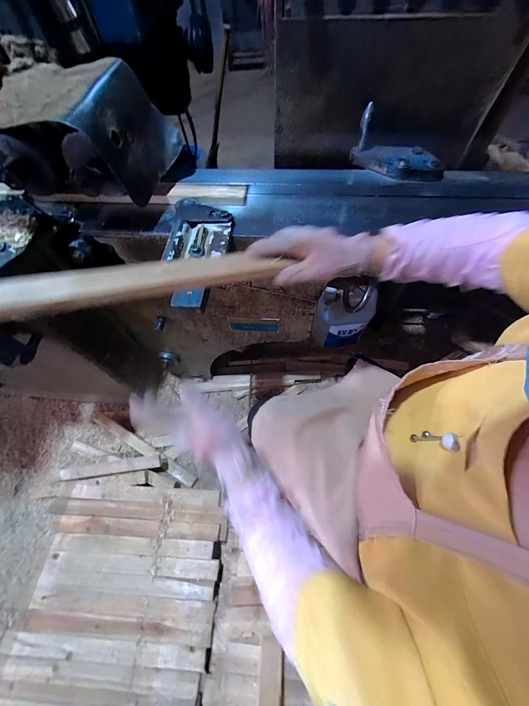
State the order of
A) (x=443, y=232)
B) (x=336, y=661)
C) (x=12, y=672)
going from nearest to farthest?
(x=336, y=661) → (x=443, y=232) → (x=12, y=672)

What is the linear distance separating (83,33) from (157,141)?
0.179 m

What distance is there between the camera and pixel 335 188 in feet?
1.886

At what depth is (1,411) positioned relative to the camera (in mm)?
1189

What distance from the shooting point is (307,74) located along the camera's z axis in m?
0.548

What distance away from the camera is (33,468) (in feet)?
3.563

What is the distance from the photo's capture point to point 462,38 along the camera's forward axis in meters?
0.463

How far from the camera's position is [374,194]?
573mm

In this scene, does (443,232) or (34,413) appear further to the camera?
(34,413)

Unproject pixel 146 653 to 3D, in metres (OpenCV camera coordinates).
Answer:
(-0.280, 0.715, 0.627)

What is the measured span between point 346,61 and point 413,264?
1.515 feet

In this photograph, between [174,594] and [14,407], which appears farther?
[14,407]

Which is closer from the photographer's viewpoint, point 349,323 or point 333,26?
point 333,26

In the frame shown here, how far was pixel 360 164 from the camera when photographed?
1.906 feet

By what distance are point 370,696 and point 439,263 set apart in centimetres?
45.7

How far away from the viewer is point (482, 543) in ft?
0.532

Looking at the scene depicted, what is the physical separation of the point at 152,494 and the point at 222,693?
440mm

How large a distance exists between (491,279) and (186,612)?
94.7 cm

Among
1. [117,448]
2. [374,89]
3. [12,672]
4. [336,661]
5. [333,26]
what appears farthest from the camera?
[117,448]

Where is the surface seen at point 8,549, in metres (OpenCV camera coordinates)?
(-0.957, 0.734, 0.984)

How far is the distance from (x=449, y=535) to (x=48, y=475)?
1.399 m

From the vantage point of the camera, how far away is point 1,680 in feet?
2.024

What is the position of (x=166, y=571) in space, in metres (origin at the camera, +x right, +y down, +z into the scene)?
(-0.259, 0.576, 0.695)
